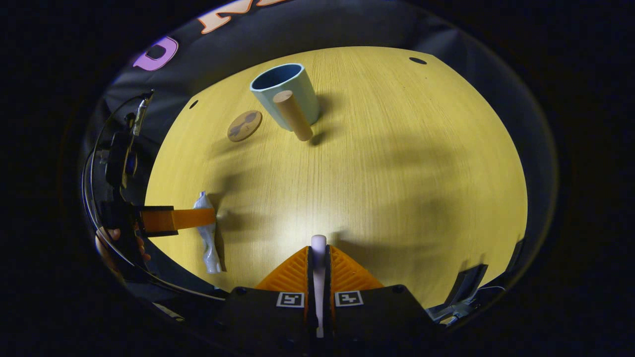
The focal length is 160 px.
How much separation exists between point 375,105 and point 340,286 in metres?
0.26

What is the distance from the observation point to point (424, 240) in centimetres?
14.3

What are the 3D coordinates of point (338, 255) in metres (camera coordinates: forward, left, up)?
(0.116, -0.017, -0.066)

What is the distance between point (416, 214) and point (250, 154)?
0.858 ft

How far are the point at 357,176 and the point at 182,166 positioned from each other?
0.41 m

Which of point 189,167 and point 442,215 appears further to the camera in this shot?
point 189,167

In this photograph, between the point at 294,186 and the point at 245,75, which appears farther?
the point at 245,75

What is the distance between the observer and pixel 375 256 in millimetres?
154

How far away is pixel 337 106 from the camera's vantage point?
23.2cm

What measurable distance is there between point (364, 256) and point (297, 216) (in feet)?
0.32

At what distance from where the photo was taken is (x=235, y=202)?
22.5cm

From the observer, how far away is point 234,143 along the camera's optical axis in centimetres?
26.7

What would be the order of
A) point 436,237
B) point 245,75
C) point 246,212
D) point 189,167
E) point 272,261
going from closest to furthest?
1. point 436,237
2. point 272,261
3. point 246,212
4. point 189,167
5. point 245,75

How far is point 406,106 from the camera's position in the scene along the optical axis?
201 millimetres

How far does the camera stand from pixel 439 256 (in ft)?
0.42

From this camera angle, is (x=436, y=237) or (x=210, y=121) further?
(x=210, y=121)

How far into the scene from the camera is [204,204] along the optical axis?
208 mm

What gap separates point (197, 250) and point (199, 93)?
76.0cm

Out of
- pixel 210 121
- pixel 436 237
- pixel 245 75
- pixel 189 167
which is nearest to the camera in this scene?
pixel 436 237

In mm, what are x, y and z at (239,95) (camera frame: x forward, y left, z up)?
(331, 210, 266)

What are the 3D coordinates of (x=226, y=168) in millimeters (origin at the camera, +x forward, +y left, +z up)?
(252, 163, 29)

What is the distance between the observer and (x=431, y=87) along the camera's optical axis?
19.9 cm

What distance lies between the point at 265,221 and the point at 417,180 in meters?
0.20
